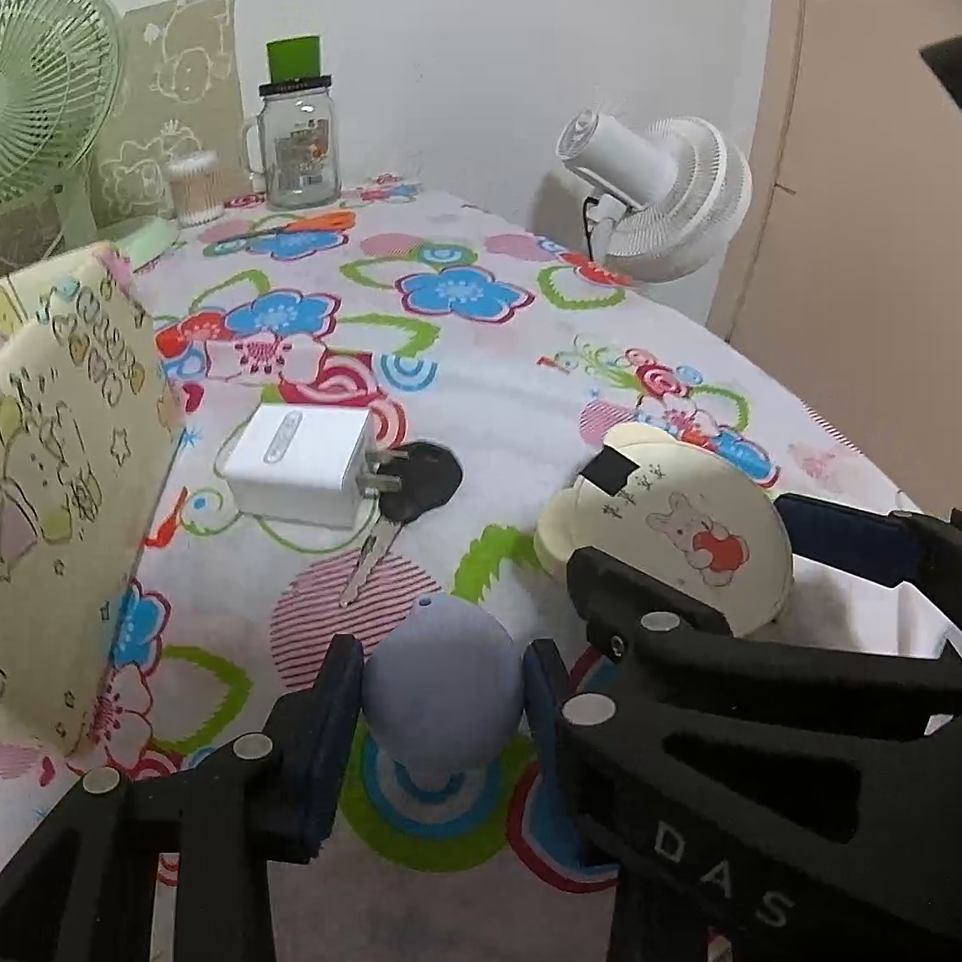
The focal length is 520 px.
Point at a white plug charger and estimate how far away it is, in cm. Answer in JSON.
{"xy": [299, 462], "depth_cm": 16.7}
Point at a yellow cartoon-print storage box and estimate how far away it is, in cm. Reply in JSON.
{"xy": [34, 481], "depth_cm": 10.6}
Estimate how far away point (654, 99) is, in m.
0.63
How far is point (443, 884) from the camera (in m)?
0.11
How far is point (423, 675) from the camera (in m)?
0.11
